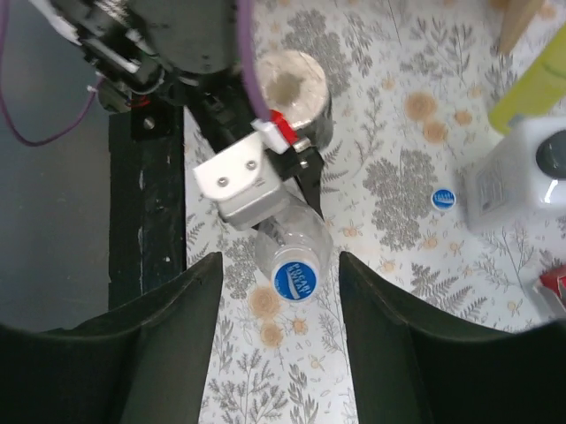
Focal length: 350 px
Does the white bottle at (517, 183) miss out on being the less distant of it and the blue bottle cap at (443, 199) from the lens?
no
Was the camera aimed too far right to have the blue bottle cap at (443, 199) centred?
no
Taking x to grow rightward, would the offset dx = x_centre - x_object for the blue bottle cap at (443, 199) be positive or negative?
negative
